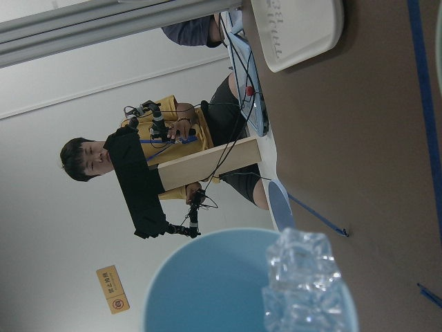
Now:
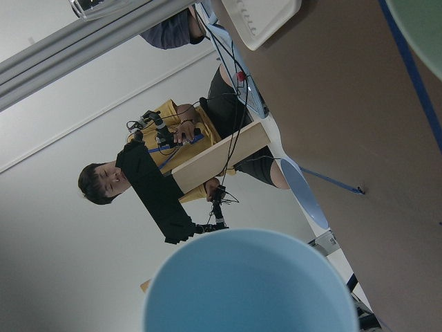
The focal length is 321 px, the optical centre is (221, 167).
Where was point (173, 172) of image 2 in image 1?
[159, 167]
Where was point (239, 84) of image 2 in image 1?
[246, 98]
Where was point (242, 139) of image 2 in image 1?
[235, 151]
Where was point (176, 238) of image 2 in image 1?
[146, 233]
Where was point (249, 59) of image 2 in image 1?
[266, 79]
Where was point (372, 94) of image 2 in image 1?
[383, 146]
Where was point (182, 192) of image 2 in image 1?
[163, 189]
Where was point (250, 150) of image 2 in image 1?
[240, 163]
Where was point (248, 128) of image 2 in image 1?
[244, 142]
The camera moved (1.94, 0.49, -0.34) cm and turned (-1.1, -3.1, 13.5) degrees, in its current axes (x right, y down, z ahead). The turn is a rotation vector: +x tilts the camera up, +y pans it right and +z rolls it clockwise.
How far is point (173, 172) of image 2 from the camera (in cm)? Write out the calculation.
In image 1: (159, 167)
Lens distortion: small
Corrected for the turn = (159, 167) rotated by (1.1, 3.1, -13.5) degrees = (178, 173)
Parallax in x = 178 - 173 = 5 px, too small to triangulate
Depth ≈ 124.8 cm
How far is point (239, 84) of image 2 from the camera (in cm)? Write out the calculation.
In image 1: (246, 98)
Lens distortion: small
Corrected for the turn = (246, 98) rotated by (1.1, 3.1, -13.5) degrees = (246, 85)
Parallax in x = 246 - 239 = 7 px, too small to triangulate
Depth ≈ 104.3 cm
